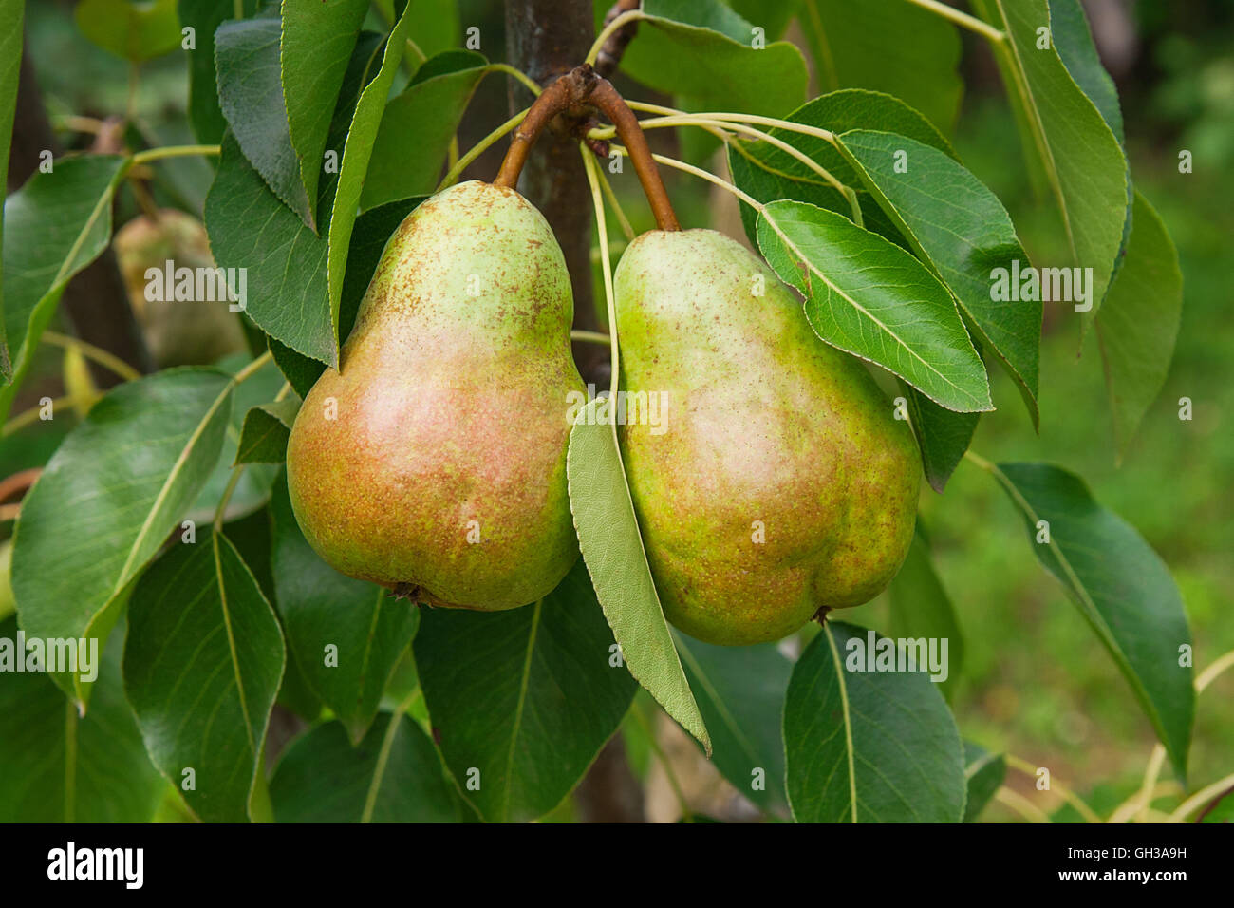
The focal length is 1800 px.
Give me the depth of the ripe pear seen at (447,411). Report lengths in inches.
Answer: 17.2 inches
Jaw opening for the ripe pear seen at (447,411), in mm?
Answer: 65 millimeters
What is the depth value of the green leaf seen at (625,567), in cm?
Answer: 43.8 centimeters
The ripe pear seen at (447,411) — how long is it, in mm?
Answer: 104 millimeters
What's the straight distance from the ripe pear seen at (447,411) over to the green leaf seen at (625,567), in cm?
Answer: 5.7 centimeters
